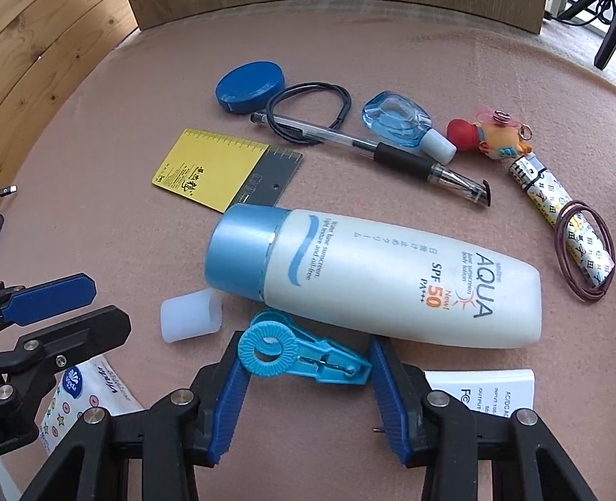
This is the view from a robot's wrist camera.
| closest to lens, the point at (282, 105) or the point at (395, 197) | The point at (395, 197) |
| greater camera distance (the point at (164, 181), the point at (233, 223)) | The point at (164, 181) |
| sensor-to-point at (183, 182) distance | 0.177 m |
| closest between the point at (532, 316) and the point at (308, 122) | The point at (532, 316) |
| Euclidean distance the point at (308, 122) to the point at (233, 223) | 0.081 m |
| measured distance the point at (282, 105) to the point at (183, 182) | 0.082 m |
